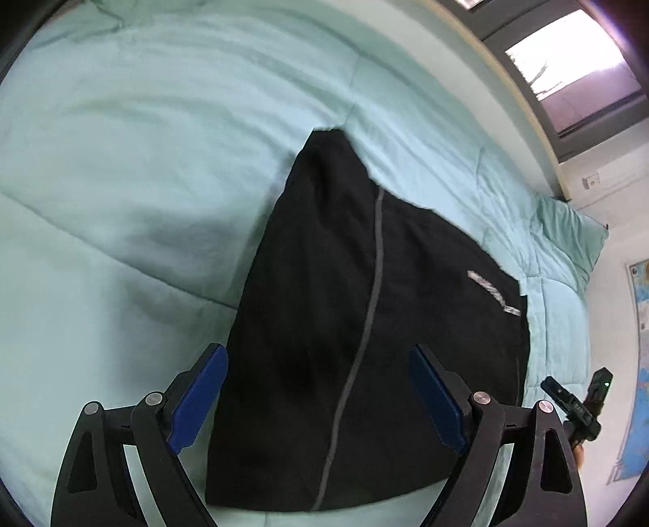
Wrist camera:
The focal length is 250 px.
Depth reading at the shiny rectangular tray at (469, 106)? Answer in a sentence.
I can't tell, because I don't see any shiny rectangular tray.
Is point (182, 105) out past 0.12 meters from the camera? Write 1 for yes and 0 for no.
1
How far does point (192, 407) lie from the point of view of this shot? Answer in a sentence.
In camera coordinates, point (192, 407) has a depth of 0.072 meters.
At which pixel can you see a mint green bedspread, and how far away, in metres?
(142, 162), 0.154 meters
